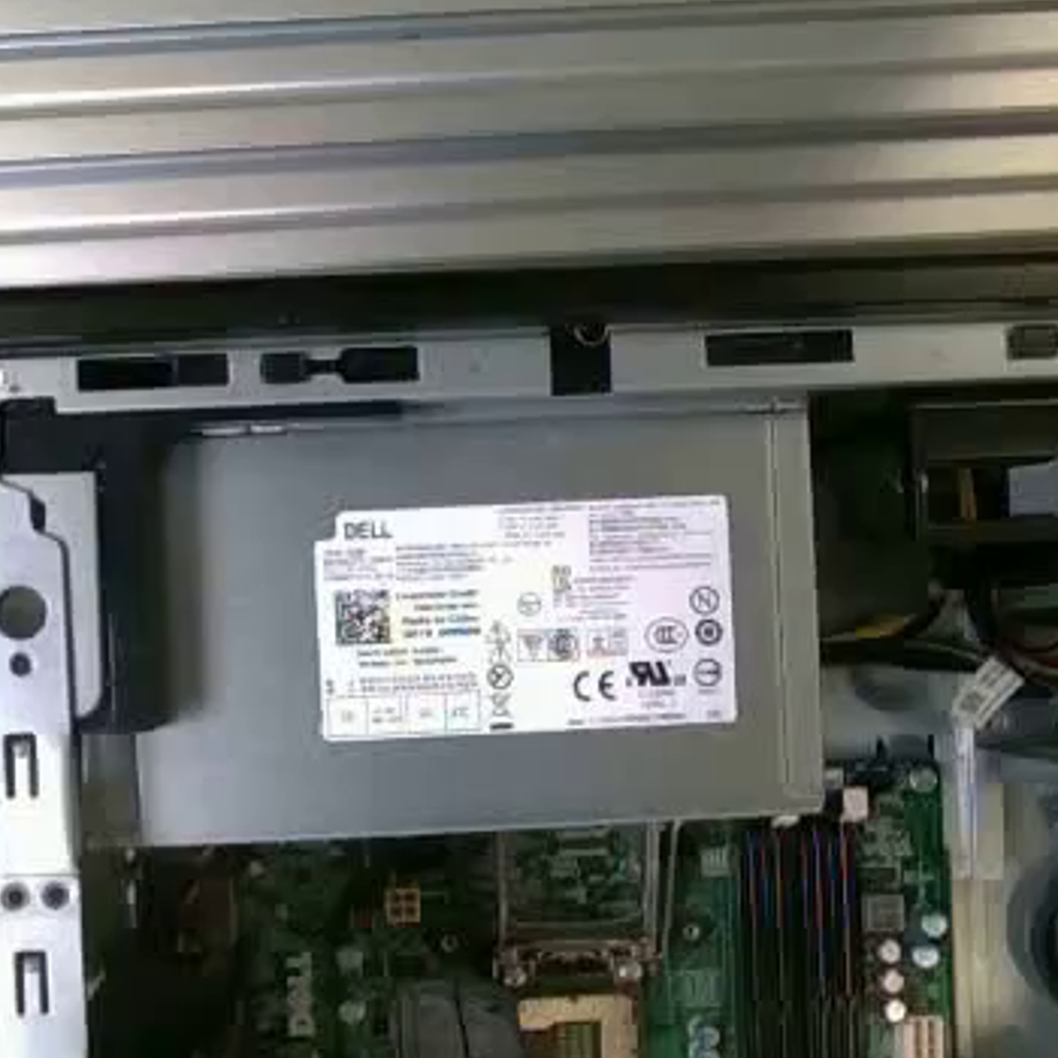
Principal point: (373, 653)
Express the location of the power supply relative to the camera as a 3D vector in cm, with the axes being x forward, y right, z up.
(22.3, 1.7, -0.4)

